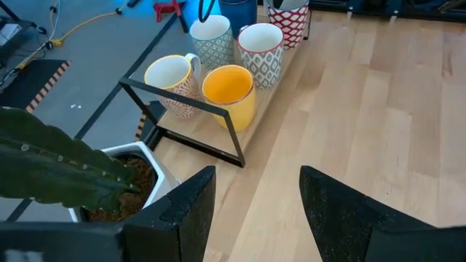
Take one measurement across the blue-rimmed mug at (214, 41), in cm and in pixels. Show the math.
True span ≈ 7.6 cm
Edge pixels: (195, 48), (232, 36)
Span in pixels = sqrt((232 - 195)^2 + (48 - 36)^2) = 39 px
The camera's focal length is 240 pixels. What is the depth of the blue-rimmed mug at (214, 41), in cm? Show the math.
Distance from the camera = focal length * true span / span in pixels = 240 * 7.6 / 39 = 46.8 cm
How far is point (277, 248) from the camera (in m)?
0.38
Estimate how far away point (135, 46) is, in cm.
220.6
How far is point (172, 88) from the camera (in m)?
0.40
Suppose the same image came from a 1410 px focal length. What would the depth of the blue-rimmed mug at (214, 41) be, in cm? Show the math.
Distance from the camera = focal length * true span / span in pixels = 1410 * 7.6 / 39 = 274.8 cm
